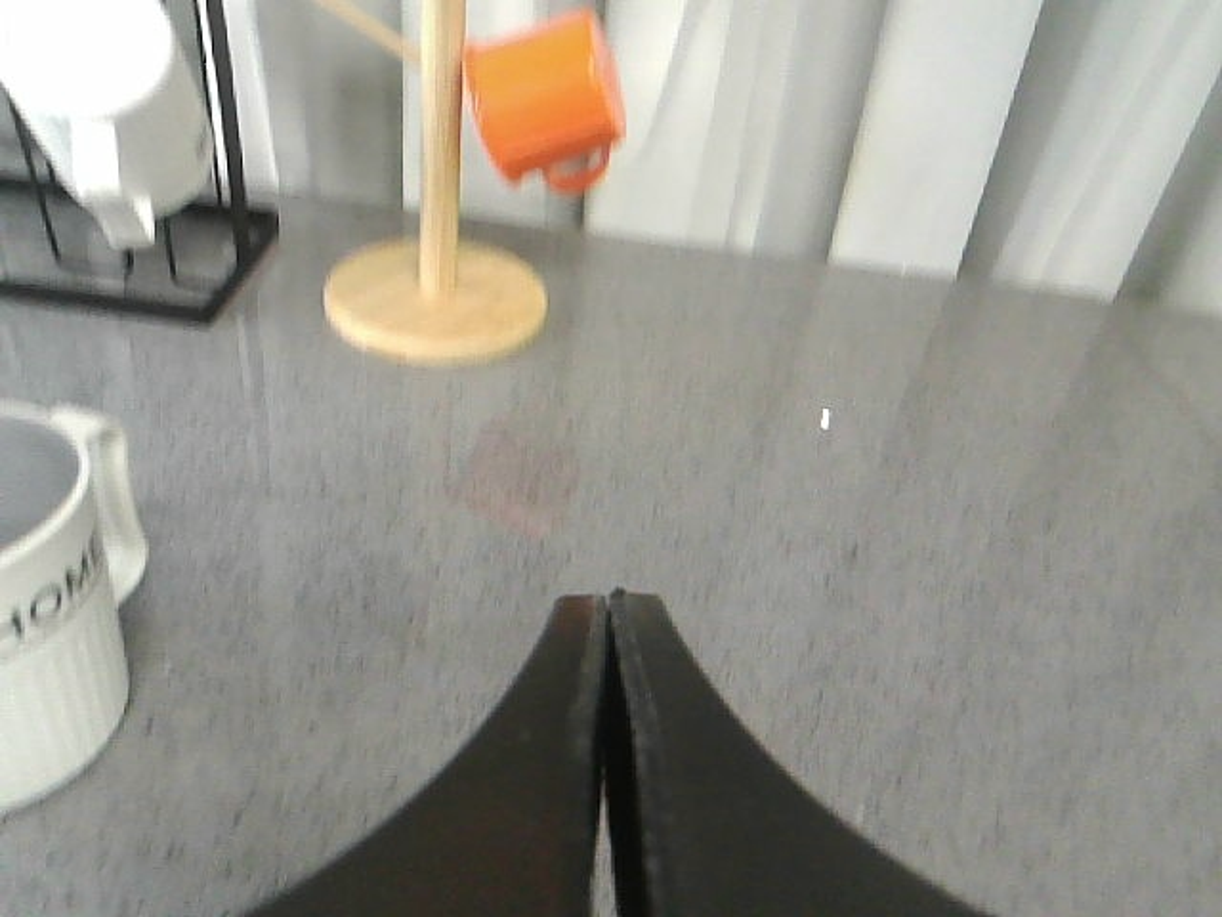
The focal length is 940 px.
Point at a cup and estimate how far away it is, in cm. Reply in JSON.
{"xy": [73, 549], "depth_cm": 27.1}
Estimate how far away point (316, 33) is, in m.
0.651
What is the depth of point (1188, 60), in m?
0.600
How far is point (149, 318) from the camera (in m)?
0.533
